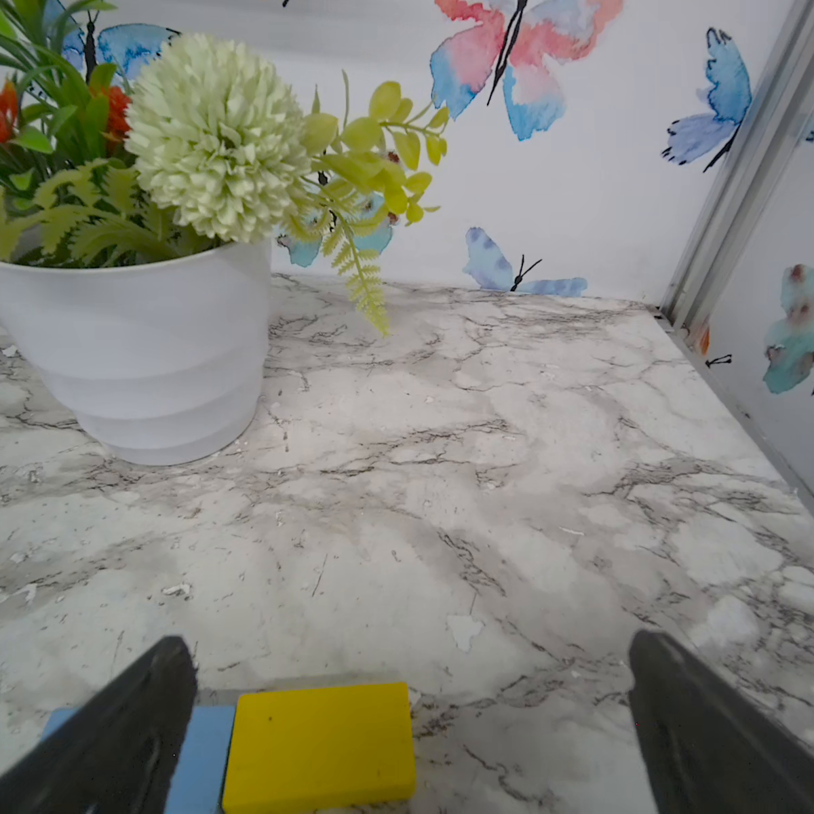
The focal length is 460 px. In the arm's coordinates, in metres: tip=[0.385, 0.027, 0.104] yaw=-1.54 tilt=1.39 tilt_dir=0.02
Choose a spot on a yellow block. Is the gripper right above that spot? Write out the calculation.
Yellow block: pixel (318, 747)
Spot straight below the gripper: (382, 792)
Error right in the picture ≈ -0.022 m
Error up in the picture ≈ 0.011 m
Picture right, in the arm's axes = (cos(yaw), sin(yaw)) = (cos(-1.54), sin(-1.54)) = (0.031, -1.000)
Picture up, in the arm's axes = (-sin(yaw), cos(yaw)) = (1.000, 0.031)
Move = error right × picture right + error up × picture up = -0.022 × (0.031, -1.000) + 0.011 × (1.000, 0.031) = (0.010, 0.022) m
Target = tip + move = (0.385, 0.027) + (0.010, 0.022) = (0.395, 0.049) m
Length of the move = √(0.010² + 0.022²) = 0.024 m
Lined up (within 0.02 m)? 0.024 ≥ 0.02, so no
